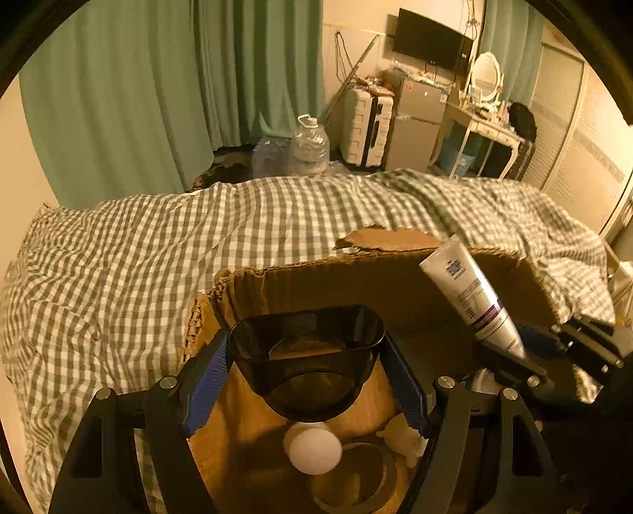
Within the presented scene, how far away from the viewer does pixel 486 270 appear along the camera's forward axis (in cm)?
16.9

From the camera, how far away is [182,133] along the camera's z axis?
1204mm

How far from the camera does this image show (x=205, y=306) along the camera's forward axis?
124 millimetres

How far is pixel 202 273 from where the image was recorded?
287 mm

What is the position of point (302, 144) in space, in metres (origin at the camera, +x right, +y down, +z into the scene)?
(-0.030, -0.763, 1.325)

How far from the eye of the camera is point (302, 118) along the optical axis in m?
1.307

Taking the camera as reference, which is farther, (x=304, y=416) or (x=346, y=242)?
(x=346, y=242)

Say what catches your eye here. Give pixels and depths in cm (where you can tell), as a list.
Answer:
- white ball (315, 450): 11.8 cm
- checked bed (118, 245): 30.8 cm
- cardboard box (245, 427): 20.0 cm
- dark translucent cup (306, 348)

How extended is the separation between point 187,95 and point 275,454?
1.835 m

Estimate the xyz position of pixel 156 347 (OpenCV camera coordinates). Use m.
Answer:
(-0.167, 0.085, 0.225)

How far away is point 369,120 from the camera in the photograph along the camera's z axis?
1403 millimetres

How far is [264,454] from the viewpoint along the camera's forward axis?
0.605 feet

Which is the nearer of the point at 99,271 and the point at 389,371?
the point at 389,371

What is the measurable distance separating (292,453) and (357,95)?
1.756 meters

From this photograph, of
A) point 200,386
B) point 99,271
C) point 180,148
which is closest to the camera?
point 200,386

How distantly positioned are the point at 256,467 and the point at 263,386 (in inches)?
6.07

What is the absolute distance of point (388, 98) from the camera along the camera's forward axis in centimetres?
126.2

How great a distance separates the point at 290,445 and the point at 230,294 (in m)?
0.102
